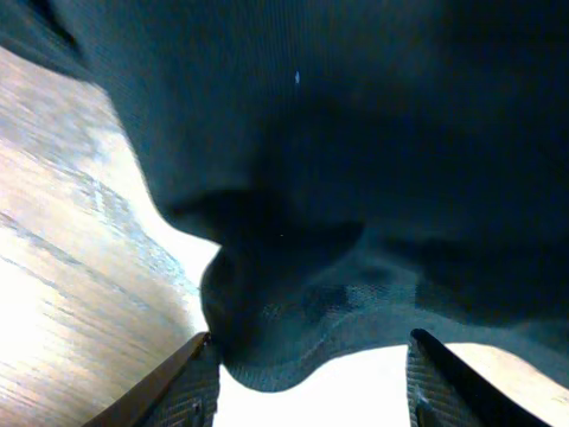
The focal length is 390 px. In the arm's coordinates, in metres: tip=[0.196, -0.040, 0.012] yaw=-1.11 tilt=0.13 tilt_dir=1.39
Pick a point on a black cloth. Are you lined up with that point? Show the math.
Black cloth: pixel (413, 150)
Spot straight below the gripper: (309, 294)
Error right in the picture ≈ 0.025 m
Error up in the picture ≈ 0.046 m
Picture right, in the arm's axes = (cos(yaw), sin(yaw)) = (cos(-1.11), sin(-1.11)) = (0.445, -0.896)
Picture up, in the arm's axes = (-sin(yaw), cos(yaw)) = (0.896, 0.445)
Move = error right × picture right + error up × picture up = 0.025 × (0.445, -0.896) + 0.046 × (0.896, 0.445) = (0.052, -0.002) m
Target = tip + move = (0.196, -0.040) + (0.052, -0.002) = (0.248, -0.042) m
Distance to move = √(0.052² + (-0.002)²) = 0.052 m
Lined up (within 0.02 m)? 0.052 ≥ 0.02, so no
